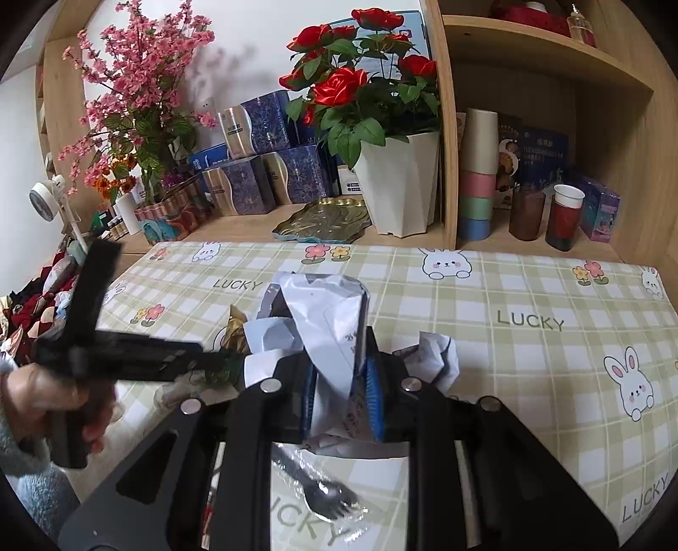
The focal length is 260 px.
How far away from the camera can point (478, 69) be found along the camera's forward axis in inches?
17.25

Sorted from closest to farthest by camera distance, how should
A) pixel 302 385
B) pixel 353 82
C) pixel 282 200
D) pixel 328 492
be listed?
pixel 302 385, pixel 328 492, pixel 353 82, pixel 282 200

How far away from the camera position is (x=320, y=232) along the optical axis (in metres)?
0.541

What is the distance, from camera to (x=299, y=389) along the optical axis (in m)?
0.078

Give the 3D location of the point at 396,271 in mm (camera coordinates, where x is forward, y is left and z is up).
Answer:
(355, -79, 2)

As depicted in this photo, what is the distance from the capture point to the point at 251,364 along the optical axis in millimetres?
114

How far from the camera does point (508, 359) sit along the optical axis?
208mm

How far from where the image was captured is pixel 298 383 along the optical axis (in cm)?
8.1

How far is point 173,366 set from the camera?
15.6 centimetres

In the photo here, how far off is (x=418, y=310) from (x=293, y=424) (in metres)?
0.247

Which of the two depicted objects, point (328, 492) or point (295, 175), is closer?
point (328, 492)

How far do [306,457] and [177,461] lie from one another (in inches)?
6.68

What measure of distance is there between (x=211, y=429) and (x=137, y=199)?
140.4cm

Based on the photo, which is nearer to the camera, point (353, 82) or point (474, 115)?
point (353, 82)

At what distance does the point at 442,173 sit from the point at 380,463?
44.9 cm

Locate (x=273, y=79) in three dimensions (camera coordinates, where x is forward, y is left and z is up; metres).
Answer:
(0.649, 0.211, 0.616)

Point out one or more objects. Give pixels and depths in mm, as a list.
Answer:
- crumpled white paper wad (322, 310): 100 mm

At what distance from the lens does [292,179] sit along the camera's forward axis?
2.225 ft
